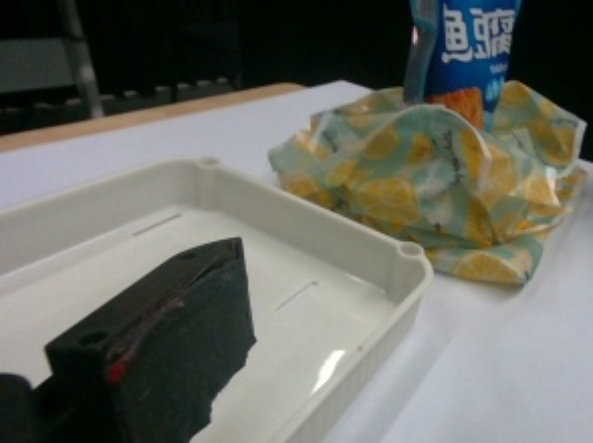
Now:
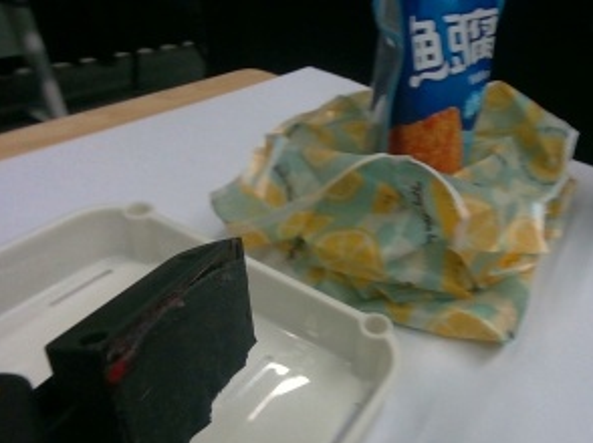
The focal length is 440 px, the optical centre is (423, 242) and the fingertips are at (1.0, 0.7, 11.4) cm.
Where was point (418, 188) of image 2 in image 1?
[449, 134]
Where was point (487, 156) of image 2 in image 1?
[505, 134]
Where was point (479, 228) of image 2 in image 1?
[499, 173]
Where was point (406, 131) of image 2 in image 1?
[437, 101]
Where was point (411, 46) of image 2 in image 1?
[444, 28]
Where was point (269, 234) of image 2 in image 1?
[318, 182]
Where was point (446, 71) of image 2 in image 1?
[471, 55]
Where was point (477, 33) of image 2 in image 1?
[497, 30]
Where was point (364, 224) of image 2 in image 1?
[400, 173]
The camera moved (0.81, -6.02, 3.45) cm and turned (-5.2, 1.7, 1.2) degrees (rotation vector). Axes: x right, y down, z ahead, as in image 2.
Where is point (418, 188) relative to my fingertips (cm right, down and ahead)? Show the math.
In image 1: (449, 134)
Lens distortion: small
Corrected for the turn = (449, 134) rotated by (5.2, -1.7, -1.2) degrees = (434, 90)
Disparity in y = 90 − 188 = -98 px
Pixels from centre = 90 − 242 = -152 px
Depth = (focal length × move down − pixels from centre × move ahead) ÷ disparity = (440 × (-6.02) − (-152) × 3.45) ÷ (-98) = (-2648.8 − (-524.4)) ÷ (-98) = -2124.4 ÷ (-98) = 21.7 cm
Right of the camera = (x − centre x) × depth ÷ focal length = (418 − 423) × 21.7 ÷ 440 = -0.2 cm
Down from the camera = (y − centre y) × depth ÷ focal length = (188 − 242) × 21.7 ÷ 440 = -2.7 cm
Offset = (right, down, depth) − fingertips = (-0.2, -2.7, 21.7) − (1.0, 0.7, 11.4) = (-1.2, -3.4, 10.3) cm
Between the fingers? no
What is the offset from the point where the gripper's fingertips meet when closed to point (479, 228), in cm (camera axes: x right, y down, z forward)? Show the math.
In image 1: (499, 173)
Lens distortion: small
Corrected for the turn = (499, 173) rotated by (5.2, -1.7, -1.2) degrees = (485, 130)
Disparity in y = 130 − 228 = -98 px
Pixels from centre = 130 − 242 = -112 px
Depth = (focal length × move down − pixels from centre × move ahead) ÷ disparity = (440 × (-6.02) − (-112) × 3.45) ÷ (-98) = (-2648.8 − (-386.4)) ÷ (-98) = -2262.4 ÷ (-98) = 23.1 cm
Right of the camera = (x − centre x) × depth ÷ focal length = (479 − 423) × 23.1 ÷ 440 = 2.9 cm
Down from the camera = (y − centre y) × depth ÷ focal length = (228 − 242) × 23.1 ÷ 440 = -0.7 cm
Offset = (right, down, depth) − fingertips = (2.9, -0.7, 23.1) − (1.0, 0.7, 11.4) = (1.9, -1.4, 11.7) cm
Between the fingers? no
